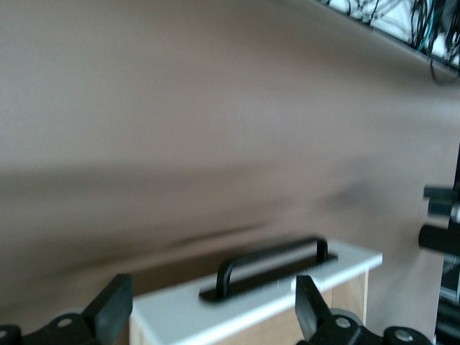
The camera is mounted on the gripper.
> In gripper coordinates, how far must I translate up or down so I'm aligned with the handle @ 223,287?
5.9 cm down.
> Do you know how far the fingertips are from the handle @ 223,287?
12.3 cm.
